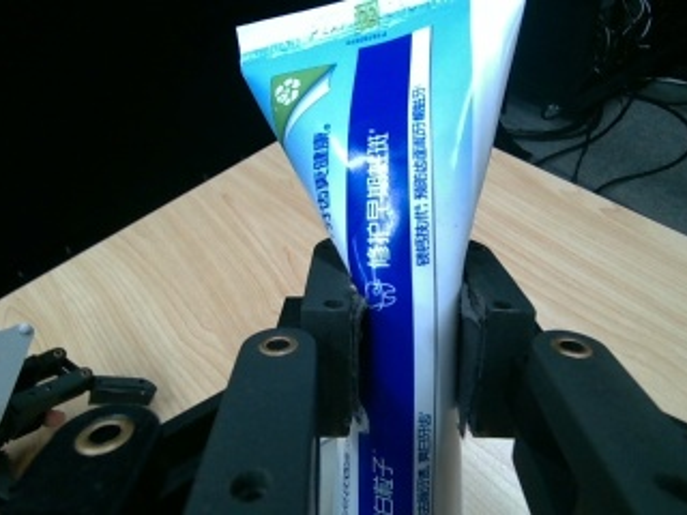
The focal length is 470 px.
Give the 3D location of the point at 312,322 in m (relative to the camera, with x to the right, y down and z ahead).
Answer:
(-0.005, 0.011, 0.076)

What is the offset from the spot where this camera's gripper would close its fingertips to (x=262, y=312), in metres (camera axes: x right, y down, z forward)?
(-0.077, 0.037, 0.265)

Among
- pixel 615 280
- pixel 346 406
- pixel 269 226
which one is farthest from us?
pixel 269 226

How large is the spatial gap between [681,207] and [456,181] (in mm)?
1389

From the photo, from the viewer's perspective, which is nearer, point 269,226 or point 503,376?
point 503,376

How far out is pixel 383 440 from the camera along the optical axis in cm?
8.5

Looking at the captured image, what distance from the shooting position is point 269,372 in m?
0.07

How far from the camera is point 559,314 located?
0.33 m

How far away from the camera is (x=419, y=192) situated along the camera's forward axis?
0.265ft

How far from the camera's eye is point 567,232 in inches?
14.86

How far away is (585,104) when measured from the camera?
4.568 feet

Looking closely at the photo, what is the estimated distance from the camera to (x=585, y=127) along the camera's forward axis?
142.1 centimetres

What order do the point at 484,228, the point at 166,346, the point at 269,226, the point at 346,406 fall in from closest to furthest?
1. the point at 346,406
2. the point at 166,346
3. the point at 484,228
4. the point at 269,226

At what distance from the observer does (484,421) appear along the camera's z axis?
79mm

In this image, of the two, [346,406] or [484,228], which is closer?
[346,406]

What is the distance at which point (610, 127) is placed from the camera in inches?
55.11

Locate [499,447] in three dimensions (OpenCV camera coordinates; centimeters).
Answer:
(9.5, 11.5, 27.9)

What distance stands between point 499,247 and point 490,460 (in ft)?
0.56

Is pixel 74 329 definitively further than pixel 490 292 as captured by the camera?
Yes

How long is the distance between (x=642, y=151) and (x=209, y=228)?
4.458 ft

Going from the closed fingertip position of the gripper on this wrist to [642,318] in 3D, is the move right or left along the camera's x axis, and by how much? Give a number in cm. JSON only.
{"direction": "right", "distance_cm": 19.7}

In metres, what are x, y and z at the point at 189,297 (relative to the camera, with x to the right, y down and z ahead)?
(-0.130, 0.034, 0.400)

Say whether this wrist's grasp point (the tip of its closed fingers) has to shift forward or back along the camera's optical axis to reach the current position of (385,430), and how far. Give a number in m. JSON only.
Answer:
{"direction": "back", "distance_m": 0.027}

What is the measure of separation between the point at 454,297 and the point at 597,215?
36.1 centimetres

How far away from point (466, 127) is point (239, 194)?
42.3cm

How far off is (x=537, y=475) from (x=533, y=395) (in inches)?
0.44

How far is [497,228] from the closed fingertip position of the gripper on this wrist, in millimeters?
308
